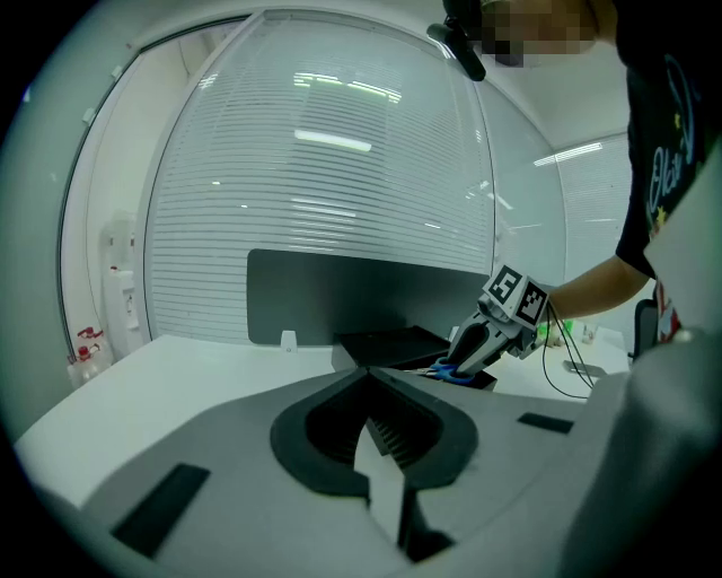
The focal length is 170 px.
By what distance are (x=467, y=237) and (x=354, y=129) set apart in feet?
1.75

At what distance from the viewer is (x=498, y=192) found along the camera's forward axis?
598 mm

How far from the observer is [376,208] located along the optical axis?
1.509 feet

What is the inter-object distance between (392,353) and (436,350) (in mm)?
106

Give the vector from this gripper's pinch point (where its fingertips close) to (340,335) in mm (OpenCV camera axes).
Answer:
(-62, 63, 270)

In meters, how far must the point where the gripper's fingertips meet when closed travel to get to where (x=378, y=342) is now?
0.27

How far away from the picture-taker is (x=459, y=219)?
54.7cm

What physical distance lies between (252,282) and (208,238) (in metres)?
0.18

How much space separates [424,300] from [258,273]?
460 millimetres

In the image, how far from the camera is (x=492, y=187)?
58.9 centimetres

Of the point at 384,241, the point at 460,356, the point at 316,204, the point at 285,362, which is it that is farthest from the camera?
the point at 384,241

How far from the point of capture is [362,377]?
0.317ft

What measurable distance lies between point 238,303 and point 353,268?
0.32 metres

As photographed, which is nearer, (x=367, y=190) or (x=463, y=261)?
(x=367, y=190)

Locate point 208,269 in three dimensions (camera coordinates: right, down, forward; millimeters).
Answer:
(-405, -42, 352)

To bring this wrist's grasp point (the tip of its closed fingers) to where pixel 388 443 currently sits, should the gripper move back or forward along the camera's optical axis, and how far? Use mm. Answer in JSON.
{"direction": "back", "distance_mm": 30}

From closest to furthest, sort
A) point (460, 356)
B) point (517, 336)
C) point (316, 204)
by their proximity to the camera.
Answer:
1. point (517, 336)
2. point (460, 356)
3. point (316, 204)

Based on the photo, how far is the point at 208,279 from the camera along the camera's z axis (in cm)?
35.5

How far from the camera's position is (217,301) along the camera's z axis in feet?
1.20

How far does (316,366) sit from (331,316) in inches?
4.99

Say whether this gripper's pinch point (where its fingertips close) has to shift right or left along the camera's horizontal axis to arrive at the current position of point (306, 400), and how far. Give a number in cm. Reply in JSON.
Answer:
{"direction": "left", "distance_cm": 3.4}

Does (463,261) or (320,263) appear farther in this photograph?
(463,261)

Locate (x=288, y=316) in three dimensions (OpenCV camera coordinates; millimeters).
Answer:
(-186, 77, 397)

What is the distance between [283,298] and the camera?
0.39 meters

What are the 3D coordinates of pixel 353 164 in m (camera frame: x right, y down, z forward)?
(-0.029, -0.346, 0.426)

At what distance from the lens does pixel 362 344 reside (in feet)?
1.15

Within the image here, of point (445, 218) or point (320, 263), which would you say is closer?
point (320, 263)
